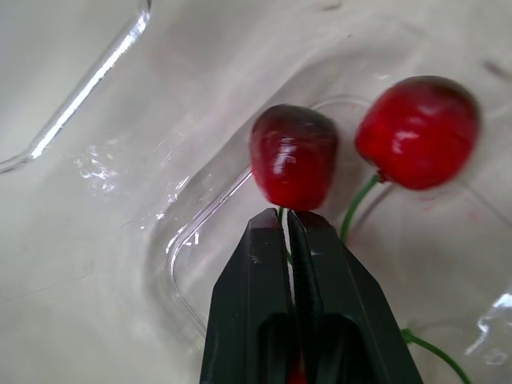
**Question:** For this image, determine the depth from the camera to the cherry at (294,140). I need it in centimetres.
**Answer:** ~8.7 cm

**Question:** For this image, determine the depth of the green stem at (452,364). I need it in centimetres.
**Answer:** ~9.6 cm

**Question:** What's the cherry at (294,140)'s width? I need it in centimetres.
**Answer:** ~2.6 cm

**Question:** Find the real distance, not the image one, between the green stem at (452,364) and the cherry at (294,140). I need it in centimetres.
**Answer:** ~8.6 cm

